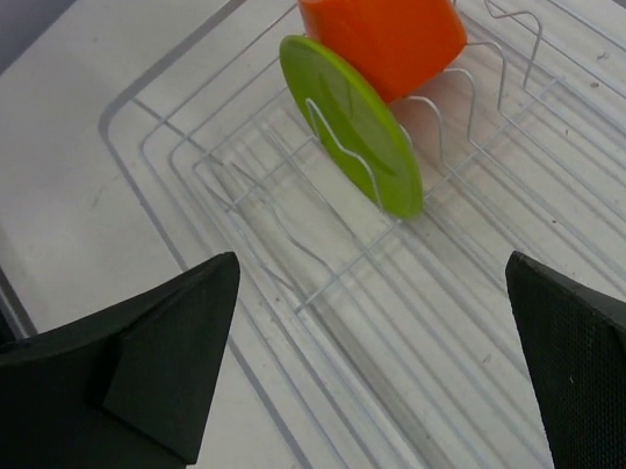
Query: My fingers vs the orange cup: how far apart, left to right? Report lengths in cm.
Result: right: 0.6 cm
Query: How far is the green plate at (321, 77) from the end of the gripper fingers? Report lengths in cm.
Result: 18.4 cm
Query: Estimate depth: the orange cup. Report lengths in cm.
Result: 28.3 cm
